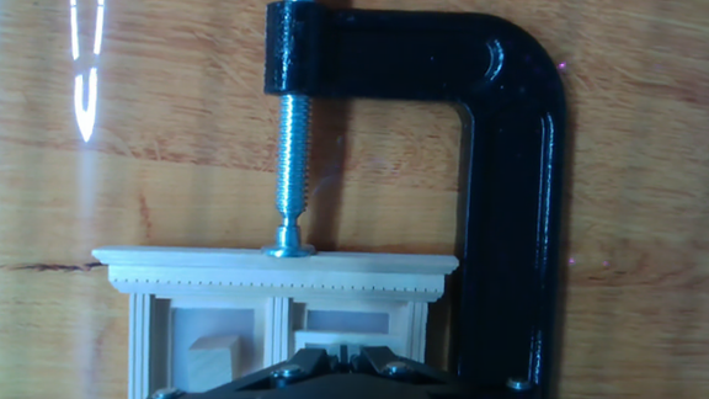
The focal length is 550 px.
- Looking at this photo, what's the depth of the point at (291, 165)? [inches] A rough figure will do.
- ~10 inches
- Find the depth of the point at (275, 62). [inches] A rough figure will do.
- ~9 inches
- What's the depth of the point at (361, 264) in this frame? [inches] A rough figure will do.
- ~10 inches
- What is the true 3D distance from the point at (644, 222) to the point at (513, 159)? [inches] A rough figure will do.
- ~3 inches
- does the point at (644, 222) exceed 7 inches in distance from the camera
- Yes
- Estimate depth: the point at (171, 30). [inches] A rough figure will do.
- ~10 inches
